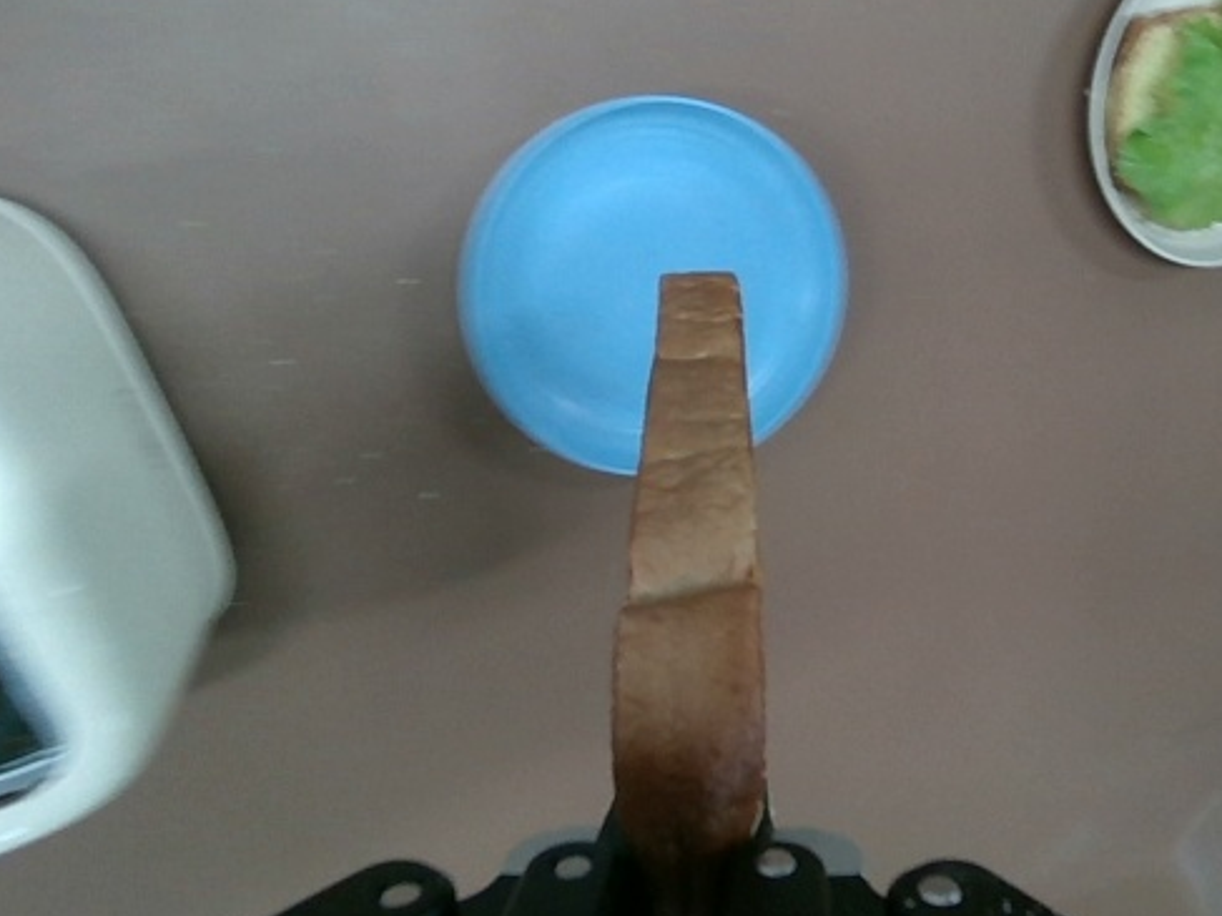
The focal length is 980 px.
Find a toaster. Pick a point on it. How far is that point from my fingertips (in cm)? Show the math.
Where the fingertips would meet: pixel (697, 787), depth ≈ 16.4 cm
Toaster: pixel (51, 533), depth ≈ 33.0 cm
Ahead = object depth - fingertip depth = 33.0 - 16.4 = 16.6 cm
Right of the fingertips ≈ -23.2 cm
Down from the fingertips ≈ -2.3 cm
Straight-line distance = sqrt(ahead^2 + right^2 + down^2) = sqrt(16.6^2 + (-23.2)^2 + (-2.3)^2) = 28.6 cm
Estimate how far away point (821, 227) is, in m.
0.527
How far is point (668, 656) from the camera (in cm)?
12.8
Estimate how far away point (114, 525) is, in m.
0.368
